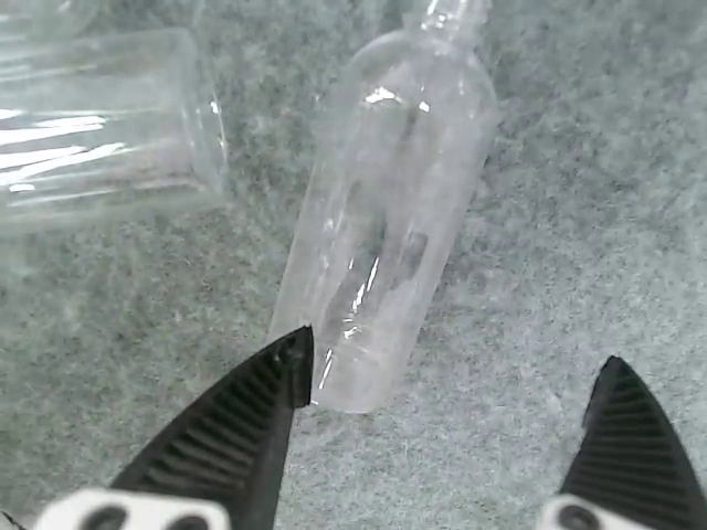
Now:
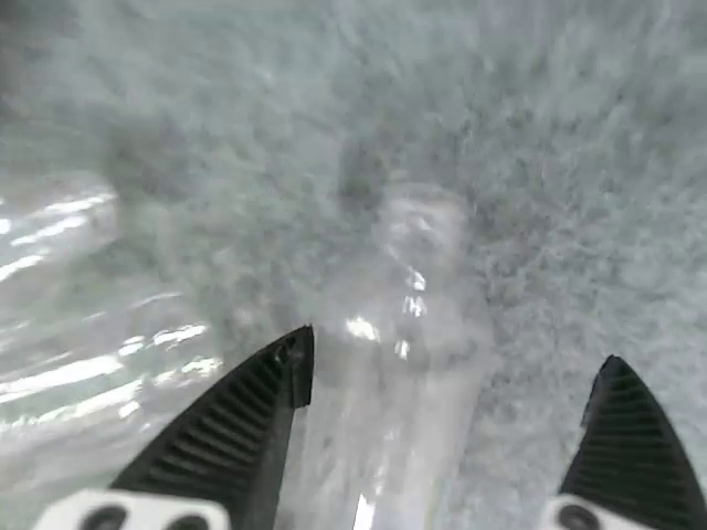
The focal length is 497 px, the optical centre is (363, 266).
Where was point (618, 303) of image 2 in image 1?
[591, 186]
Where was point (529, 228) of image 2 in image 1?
[536, 94]
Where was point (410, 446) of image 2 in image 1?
[383, 302]
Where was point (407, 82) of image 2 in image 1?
out of view
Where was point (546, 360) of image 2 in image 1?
[522, 232]
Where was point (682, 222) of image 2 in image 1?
[654, 120]
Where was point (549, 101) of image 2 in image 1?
out of view
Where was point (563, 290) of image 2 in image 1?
[551, 164]
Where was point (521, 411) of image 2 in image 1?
[490, 281]
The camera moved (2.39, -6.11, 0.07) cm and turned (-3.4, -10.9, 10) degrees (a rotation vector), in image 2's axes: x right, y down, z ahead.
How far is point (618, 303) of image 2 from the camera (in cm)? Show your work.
Match in image 1: (591, 186)
Lens distortion: small
Without the rotation = (591, 186) rotated by (3.4, 10.9, -10) degrees = (699, 92)
Shift in y = 92 - 303 = -211 px
Pixels from centre = 92 - 266 = -174 px
Depth = (focal length * move down - pixels from centre * move ahead) / shift = (497 * (-6.11) - (-174) * 0.07) / (-211) = (-3036.67 - (-12.18)) / (-211) = -3024.49 / (-211) = 14.3 cm
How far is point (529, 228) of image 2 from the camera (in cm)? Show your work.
Match in image 1: (536, 94)
Lens distortion: small
Without the rotation = (536, 94) rotated by (3.4, 10.9, -10) degrees = (616, 4)
Shift in y = 4 - 228 = -224 px
Pixels from centre = 4 - 266 = -262 px
Depth = (focal length * move down - pixels from centre * move ahead) / shift = (497 * (-6.11) - (-262) * 0.07) / (-224) = (-3036.67 - (-18.34)) / (-224) = -3018.33 / (-224) = 13.5 cm
